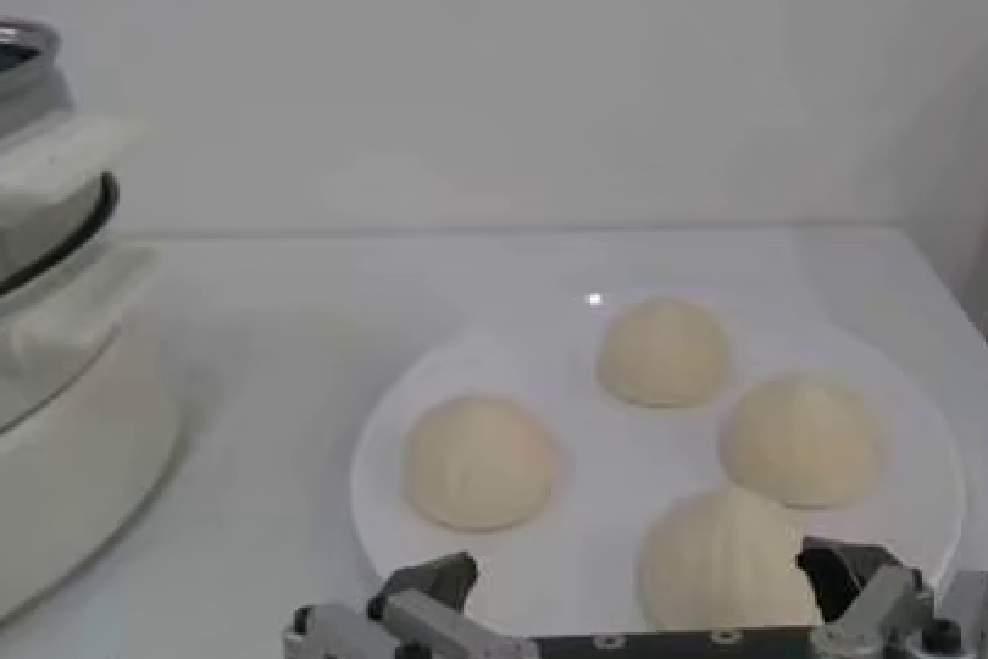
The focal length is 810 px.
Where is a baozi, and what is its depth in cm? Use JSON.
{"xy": [479, 460], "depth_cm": 43.4}
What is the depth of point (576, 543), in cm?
39.4
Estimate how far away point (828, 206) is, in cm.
69.9
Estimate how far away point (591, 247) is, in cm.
69.1
